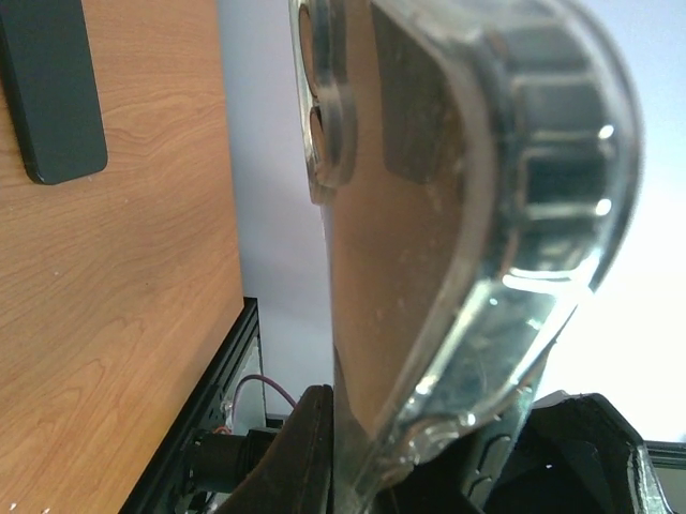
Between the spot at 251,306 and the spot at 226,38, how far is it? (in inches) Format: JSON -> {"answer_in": 16.7}
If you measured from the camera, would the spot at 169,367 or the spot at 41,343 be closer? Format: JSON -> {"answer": "spot at 41,343"}
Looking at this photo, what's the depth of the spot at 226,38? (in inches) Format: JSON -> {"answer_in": 23.3}
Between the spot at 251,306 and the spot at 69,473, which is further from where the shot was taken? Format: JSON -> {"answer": "spot at 251,306"}
